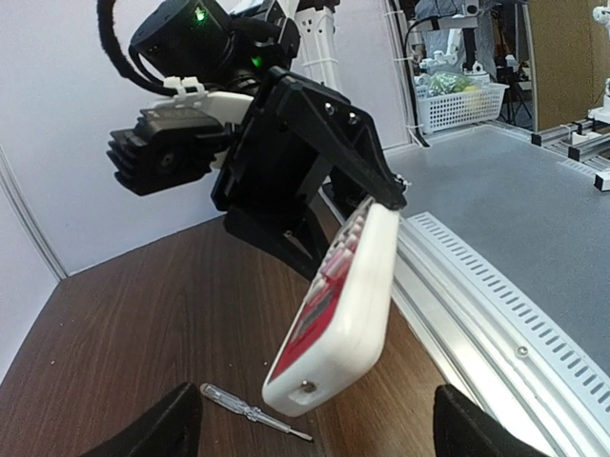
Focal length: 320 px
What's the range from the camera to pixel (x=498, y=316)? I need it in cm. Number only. 28.1
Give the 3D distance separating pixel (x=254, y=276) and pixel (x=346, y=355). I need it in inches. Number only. 15.6
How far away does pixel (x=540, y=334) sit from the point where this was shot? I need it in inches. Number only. 9.6
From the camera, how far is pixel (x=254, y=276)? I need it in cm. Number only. 46.0
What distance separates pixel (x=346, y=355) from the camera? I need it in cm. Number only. 7.7
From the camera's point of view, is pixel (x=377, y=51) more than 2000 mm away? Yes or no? No
